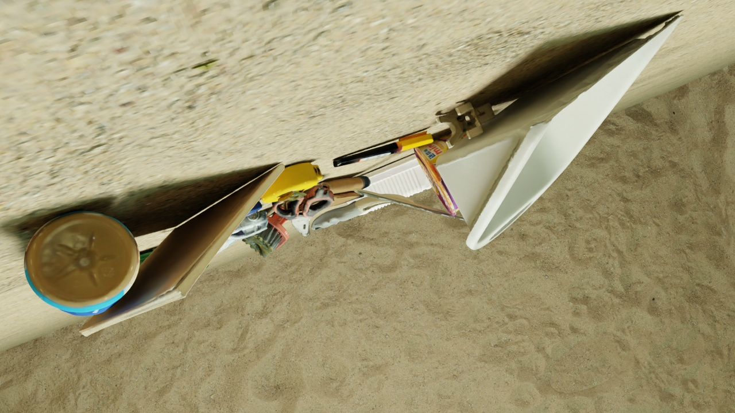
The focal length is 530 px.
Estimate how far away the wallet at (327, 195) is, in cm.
77.2
